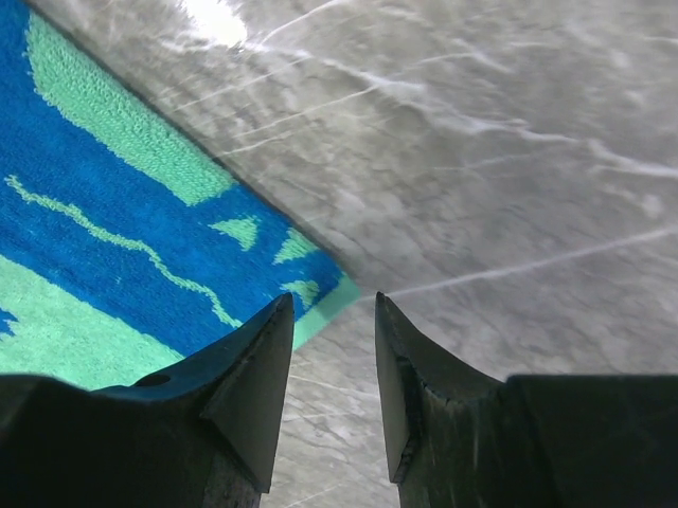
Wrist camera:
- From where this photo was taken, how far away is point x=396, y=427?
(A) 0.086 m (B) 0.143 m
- A
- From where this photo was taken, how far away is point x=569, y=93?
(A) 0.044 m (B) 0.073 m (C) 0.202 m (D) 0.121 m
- D
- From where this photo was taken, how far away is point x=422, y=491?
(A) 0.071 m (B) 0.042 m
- A
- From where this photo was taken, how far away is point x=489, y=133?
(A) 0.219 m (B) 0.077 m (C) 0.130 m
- C
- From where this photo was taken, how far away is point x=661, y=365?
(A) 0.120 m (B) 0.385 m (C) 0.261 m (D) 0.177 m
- D
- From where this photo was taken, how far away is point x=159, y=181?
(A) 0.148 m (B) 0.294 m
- A
